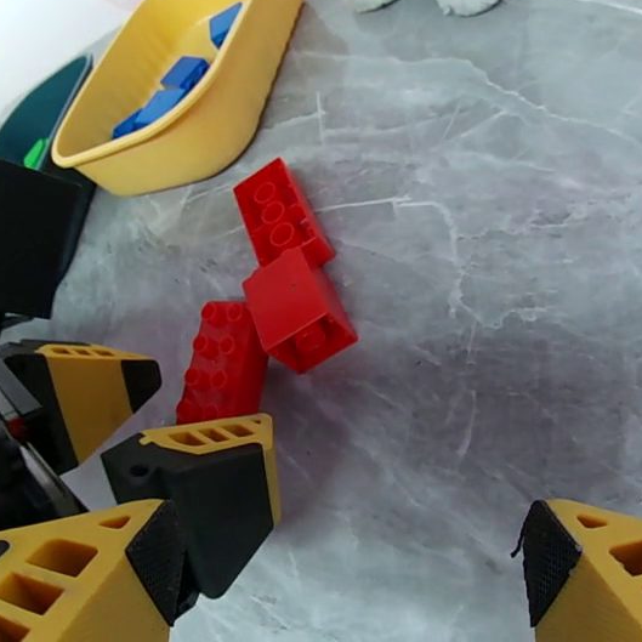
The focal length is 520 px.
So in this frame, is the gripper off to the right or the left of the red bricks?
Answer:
right
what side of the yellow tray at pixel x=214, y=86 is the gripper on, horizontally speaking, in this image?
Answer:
right
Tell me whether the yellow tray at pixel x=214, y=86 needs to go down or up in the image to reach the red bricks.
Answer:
down
